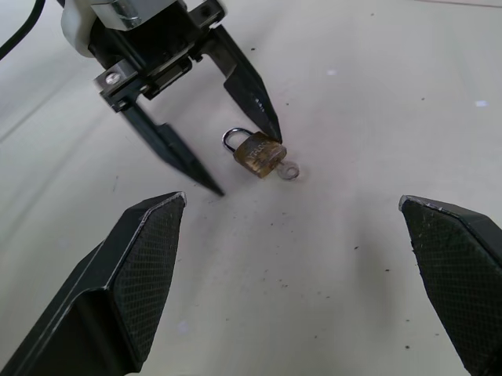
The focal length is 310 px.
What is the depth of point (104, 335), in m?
0.060
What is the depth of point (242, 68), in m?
0.168
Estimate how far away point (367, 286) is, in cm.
12.9
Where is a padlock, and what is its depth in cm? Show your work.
Location: (260, 153)
Endpoints: (241, 165), (263, 134)
Apparent size = √((263 - 241)² + (165 - 134)²) = 38 px
Physical size ≈ 2.2 cm
Depth = focal length · physical size / apparent size = 310 · 2.2 / 38 = 17.9 cm
